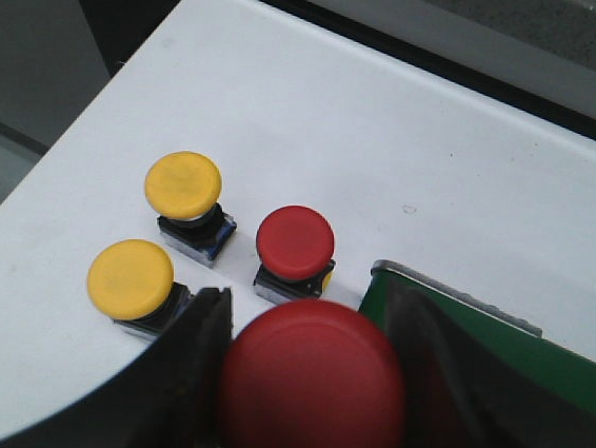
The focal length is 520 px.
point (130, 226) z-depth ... 32.9cm
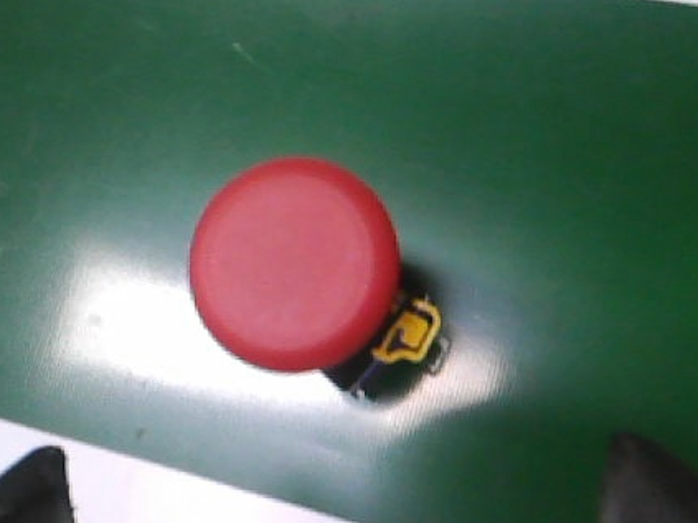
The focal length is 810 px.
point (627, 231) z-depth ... 20.9cm
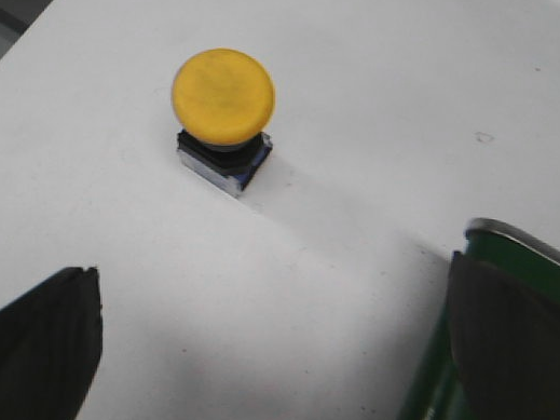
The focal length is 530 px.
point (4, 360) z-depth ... 7.4cm
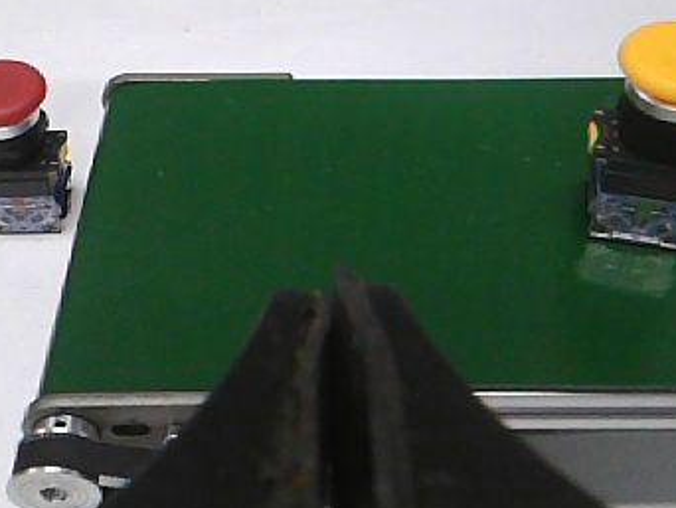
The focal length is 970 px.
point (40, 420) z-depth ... 30.2cm
